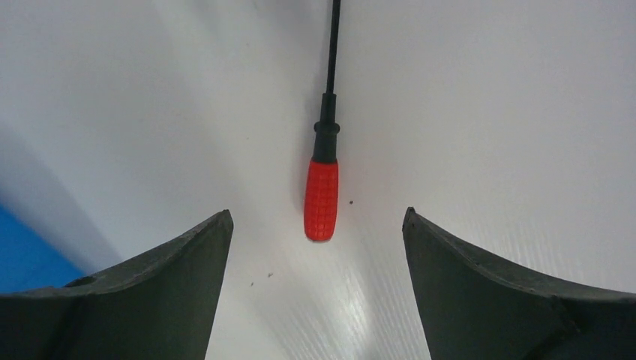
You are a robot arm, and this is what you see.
Is the gripper going to be short of the screwdriver even after moving 3.1 inches in the direction it points?
=> no
